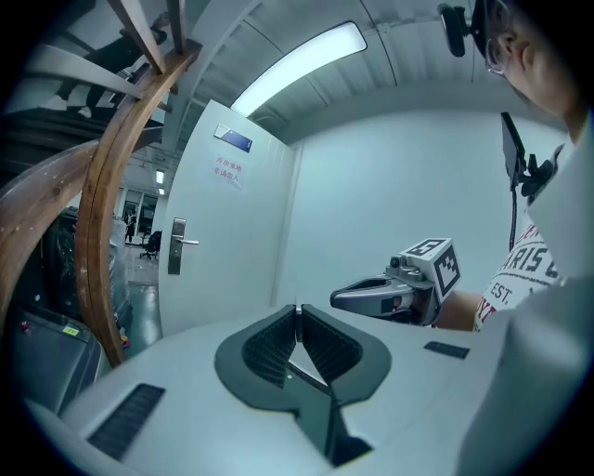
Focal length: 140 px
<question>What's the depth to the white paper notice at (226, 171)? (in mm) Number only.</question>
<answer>840</answer>
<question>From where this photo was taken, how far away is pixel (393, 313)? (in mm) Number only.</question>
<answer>154</answer>
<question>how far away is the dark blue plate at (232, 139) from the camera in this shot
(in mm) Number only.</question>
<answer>820</answer>
